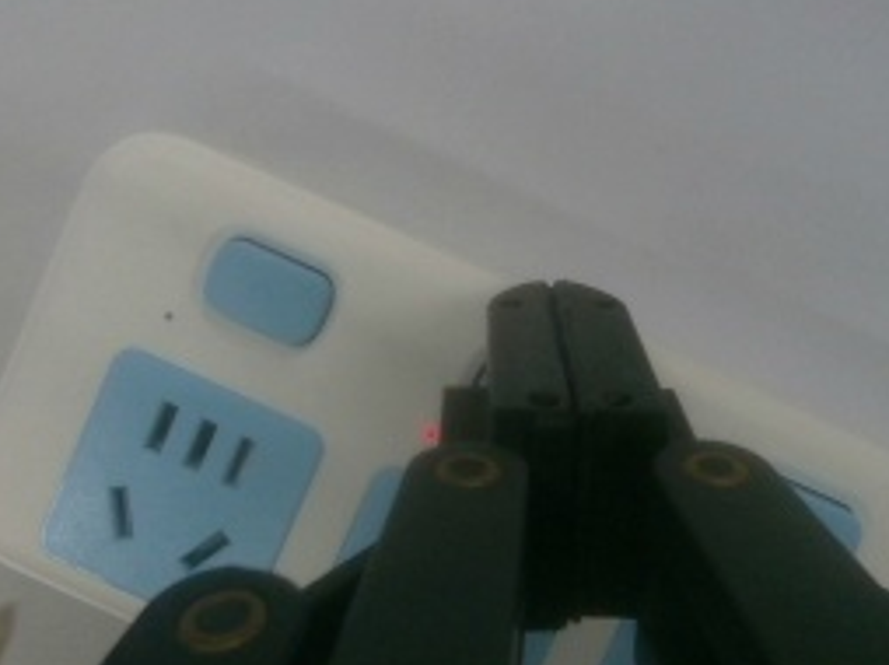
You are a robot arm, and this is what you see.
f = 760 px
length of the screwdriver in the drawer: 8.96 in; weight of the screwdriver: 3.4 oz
Estimate, in the real 3D scene, the distance from the strip at pixel column 71, row 383 to the blue button at pixel column 267, row 288. Answer: About 3.3 cm.
open gripper how much for the blue button at pixel column 267, row 288? Answer: About 1.2 cm.
Report the longest visible dimension of the blue button at pixel column 267, row 288. Answer: About 1.9 cm.
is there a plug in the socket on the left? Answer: no, it's empty
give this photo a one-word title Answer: gripper
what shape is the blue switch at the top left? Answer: a rounded rectangle
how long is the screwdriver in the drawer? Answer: the screwdriver in the drawer is 8.96 in long.
